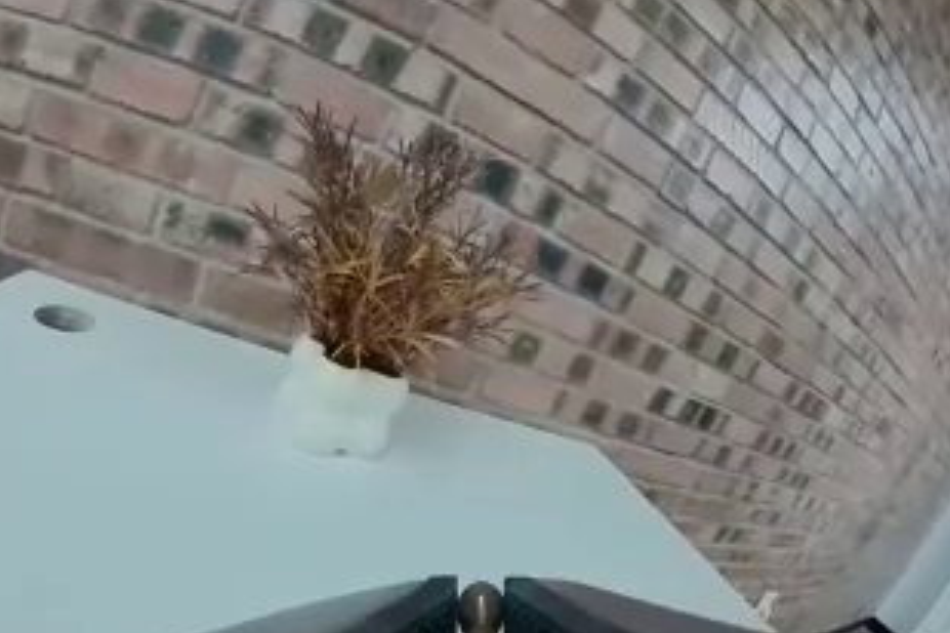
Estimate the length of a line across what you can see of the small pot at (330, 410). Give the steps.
Actual size ≈ 9.5 cm
Edge pixels: (281, 384), (389, 428)
Size in the image = √((389 − 281)² + (428 − 384)²) = 117 px
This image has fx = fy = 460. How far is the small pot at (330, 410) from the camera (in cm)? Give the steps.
Distance = focal length × actual size / size in the image = 460 × 9.5 / 117 = 37.4 cm
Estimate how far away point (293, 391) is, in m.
0.36
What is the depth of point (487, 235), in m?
0.55
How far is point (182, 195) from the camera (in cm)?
42.6
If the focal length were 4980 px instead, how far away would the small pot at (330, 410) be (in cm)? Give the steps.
Distance = focal length × actual size / size in the image = 4980 × 9.5 / 117 = 404.4 cm
